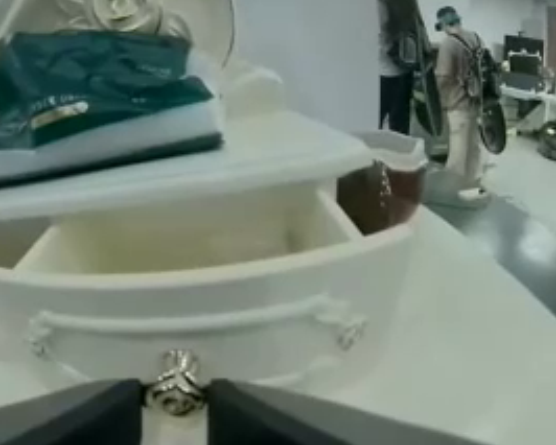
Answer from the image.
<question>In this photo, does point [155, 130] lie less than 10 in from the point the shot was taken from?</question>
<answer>yep</answer>
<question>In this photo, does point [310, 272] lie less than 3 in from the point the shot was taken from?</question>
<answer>nope</answer>
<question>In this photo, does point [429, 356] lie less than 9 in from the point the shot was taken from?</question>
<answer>yep</answer>
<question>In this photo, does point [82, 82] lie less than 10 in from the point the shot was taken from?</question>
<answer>yep</answer>
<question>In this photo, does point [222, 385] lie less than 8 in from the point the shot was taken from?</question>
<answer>yep</answer>
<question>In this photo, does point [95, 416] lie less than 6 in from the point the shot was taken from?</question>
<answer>yep</answer>
